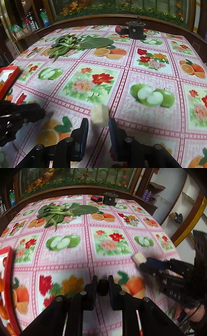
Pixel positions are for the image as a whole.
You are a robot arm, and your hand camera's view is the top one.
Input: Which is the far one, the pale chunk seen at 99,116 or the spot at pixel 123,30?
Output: the spot at pixel 123,30
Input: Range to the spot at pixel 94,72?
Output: 21.2 centimeters
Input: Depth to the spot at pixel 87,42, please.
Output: 31.5 centimeters
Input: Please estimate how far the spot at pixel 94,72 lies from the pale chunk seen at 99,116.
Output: 10.9 centimeters
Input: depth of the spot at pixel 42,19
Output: 104.3 centimeters
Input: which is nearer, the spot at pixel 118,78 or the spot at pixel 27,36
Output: the spot at pixel 118,78
